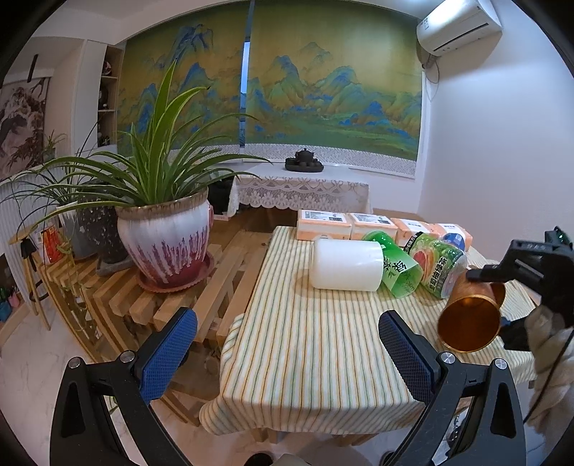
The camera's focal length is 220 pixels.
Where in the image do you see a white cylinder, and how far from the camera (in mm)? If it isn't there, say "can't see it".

x=346, y=265, 287 millimetres

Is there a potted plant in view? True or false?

True

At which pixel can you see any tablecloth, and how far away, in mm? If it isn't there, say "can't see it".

x=316, y=344, 234 millimetres

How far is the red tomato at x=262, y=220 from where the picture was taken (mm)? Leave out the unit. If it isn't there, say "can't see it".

can't see it

